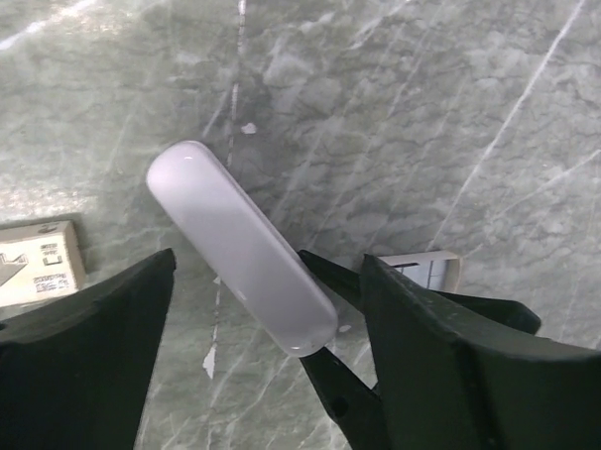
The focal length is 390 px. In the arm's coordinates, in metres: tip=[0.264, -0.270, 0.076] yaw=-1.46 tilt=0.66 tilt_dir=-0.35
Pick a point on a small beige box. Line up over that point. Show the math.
Small beige box: pixel (29, 264)
Going straight down, the gripper lands at: (255, 245)
Error right in the picture ≈ -0.095 m
Error up in the picture ≈ -0.012 m
Picture right, in the arm's axes = (cos(yaw), sin(yaw)) = (cos(-1.46), sin(-1.46)) = (0.111, -0.994)
Picture up, in the arm's axes = (-sin(yaw), cos(yaw)) = (0.994, 0.111)
Move = error right · picture right + error up · picture up = -0.095 · (0.111, -0.994) + (-0.012) · (0.994, 0.111) = (-0.022, 0.093) m
Goal = tip + move = (0.264, -0.270) + (-0.022, 0.093) = (0.242, -0.177) m
Length of the move = √((-0.022)² + 0.093²) = 0.096 m
Lined up before moving (within 0.02 m)? 0.096 ≥ 0.02, so no
